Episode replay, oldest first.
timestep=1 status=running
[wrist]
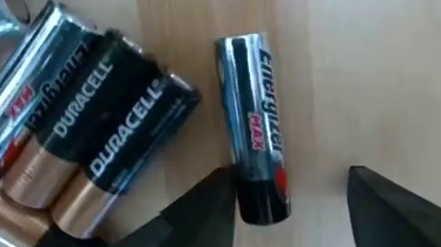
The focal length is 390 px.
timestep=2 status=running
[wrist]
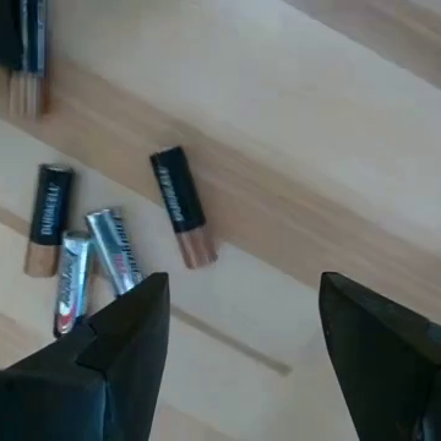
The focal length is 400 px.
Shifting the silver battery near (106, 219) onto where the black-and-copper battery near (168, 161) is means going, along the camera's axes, 1.0 in to the right, 0.9 in up and 0.4 in back.
